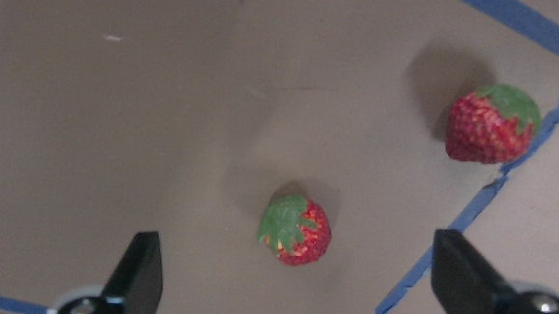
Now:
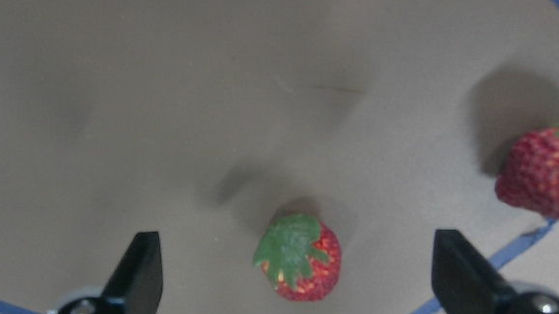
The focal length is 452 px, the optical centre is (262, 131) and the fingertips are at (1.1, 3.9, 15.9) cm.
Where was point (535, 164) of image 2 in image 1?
[464, 122]
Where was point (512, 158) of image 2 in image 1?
[449, 121]
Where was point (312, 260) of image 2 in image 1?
[302, 227]
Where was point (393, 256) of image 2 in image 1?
[378, 222]
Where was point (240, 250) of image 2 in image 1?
[244, 231]
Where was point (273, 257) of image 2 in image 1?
[271, 231]
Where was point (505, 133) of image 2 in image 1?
[442, 102]
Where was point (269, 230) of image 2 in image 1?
[266, 211]
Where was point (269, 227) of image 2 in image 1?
[267, 209]
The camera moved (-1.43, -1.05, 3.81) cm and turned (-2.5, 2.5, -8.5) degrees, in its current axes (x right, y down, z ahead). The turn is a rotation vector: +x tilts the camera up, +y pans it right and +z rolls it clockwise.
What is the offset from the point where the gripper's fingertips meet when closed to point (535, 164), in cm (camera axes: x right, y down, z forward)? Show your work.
Same point in image 1: (464, 122)
Lens distortion: small
With the camera's turn undone = (464, 122) rotated by (2.5, -2.5, 8.5) degrees = (441, 131)
Disparity in x = 441 - 535 = -94 px
Pixels from centre = 441 - 262 = 179 px
Depth = (focal length · move right - pixels from centre · move ahead) / disparity = (452 · (-1.43) - 179 · 3.81) / (-94) = (-646.36 - 681.99) / (-94) = -1328.35 / (-94) = 14.1 cm
Right of the camera = (x - centre x) · depth / focal length = (535 - 262) · 14.1 / 452 = 8.5 cm
Down from the camera = (y - centre y) · depth / focal length = (164 - 131) · 14.1 / 452 = 1.0 cm
From the fingertips = (right, down, depth) - fingertips = (8.5, 1.0, 14.1) - (1.1, 3.9, 15.9) = (7.4, -2.9, -1.8) cm
Would the fingertips close on that exact spot? no
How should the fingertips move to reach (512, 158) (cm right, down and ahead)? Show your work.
Same point in image 1: (449, 121)
Lens distortion: small
With the camera's turn undone = (449, 121) rotated by (2.5, -2.5, 8.5) degrees = (427, 128)
Disparity in x = 427 - 512 = -85 px
Pixels from centre = 427 - 262 = 165 px
Depth = (focal length · move right - pixels from centre · move ahead) / disparity = (452 · (-1.43) - 165 · 3.81) / (-85) = (-646.36 - 628.65) / (-85) = -1275.01 / (-85) = 15.0 cm
Right of the camera = (x - centre x) · depth / focal length = (512 - 262) · 15.0 / 452 = 8.3 cm
Down from the camera = (y - centre y) · depth / focal length = (158 - 131) · 15.0 / 452 = 0.9 cm
From the fingertips = (right, down, depth) - fingertips = (8.3, 0.9, 15.0) - (1.1, 3.9, 15.9) = (7.2, -3.0, -0.9) cm
Would the fingertips close on that exact spot? no
